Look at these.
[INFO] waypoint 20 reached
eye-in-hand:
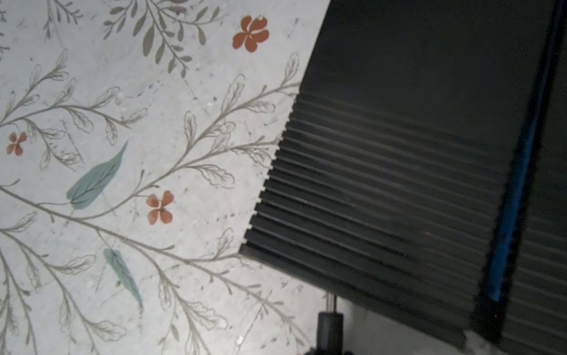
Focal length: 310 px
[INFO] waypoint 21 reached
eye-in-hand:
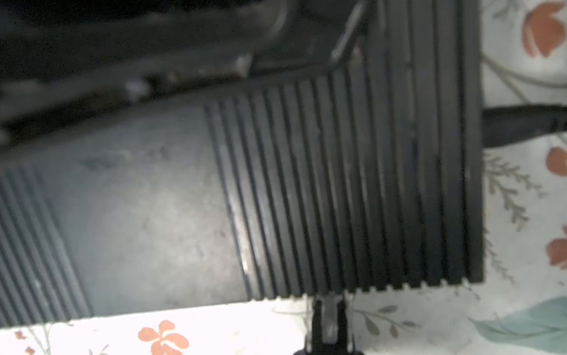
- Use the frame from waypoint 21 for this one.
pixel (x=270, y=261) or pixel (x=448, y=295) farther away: pixel (x=448, y=295)
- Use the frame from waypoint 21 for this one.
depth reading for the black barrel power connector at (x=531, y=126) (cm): 6
